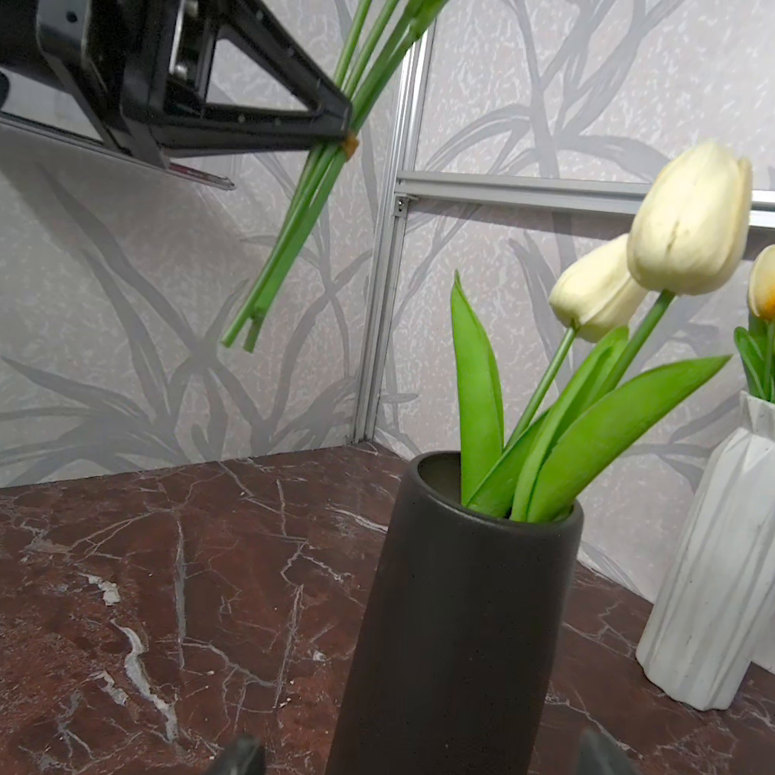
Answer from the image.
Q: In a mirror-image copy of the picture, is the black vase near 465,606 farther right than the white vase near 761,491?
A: Yes.
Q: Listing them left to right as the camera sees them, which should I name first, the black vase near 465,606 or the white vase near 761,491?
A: The black vase.
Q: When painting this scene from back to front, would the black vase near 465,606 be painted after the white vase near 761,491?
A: Yes.
